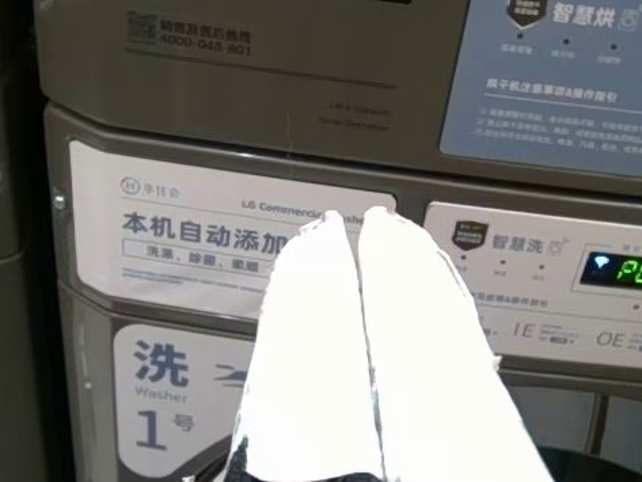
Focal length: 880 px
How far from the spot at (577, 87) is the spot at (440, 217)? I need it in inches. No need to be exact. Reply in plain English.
Straight-line distance, the spot at (440, 217) to the spot at (577, 87): 4 in.
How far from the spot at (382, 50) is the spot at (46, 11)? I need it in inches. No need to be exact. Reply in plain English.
Straight-line distance, the spot at (46, 11) to the spot at (382, 50): 7 in.
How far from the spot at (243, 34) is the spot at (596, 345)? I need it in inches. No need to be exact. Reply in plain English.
Straight-line distance, the spot at (596, 345) to the spot at (243, 34): 11 in.
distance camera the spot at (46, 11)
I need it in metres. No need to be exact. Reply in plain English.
The range from the camera to the spot at (46, 11) is 0.47 m.
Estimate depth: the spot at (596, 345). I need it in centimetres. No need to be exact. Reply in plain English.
In camera coordinates, the spot at (596, 345) has a depth of 55 cm.
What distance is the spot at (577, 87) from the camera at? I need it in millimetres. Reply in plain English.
The distance between the lens and the spot at (577, 87) is 450 mm.
